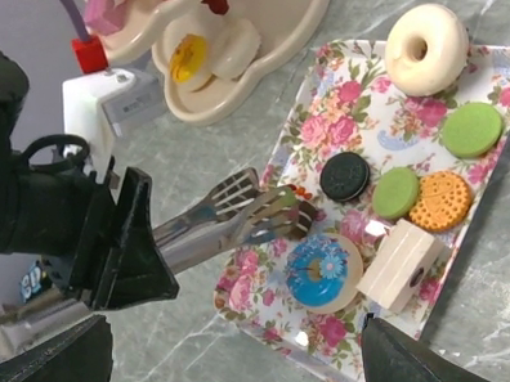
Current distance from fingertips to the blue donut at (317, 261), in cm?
That's about 28 centimetres.
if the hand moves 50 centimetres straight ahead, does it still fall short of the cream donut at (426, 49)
no
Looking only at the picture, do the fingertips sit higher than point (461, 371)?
Yes.
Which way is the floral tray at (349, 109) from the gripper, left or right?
right
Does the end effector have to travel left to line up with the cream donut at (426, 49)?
no
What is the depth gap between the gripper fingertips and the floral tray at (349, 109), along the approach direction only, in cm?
34 centimetres.
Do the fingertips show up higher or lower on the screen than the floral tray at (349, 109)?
In the image, the fingertips appear lower than the floral tray at (349, 109).
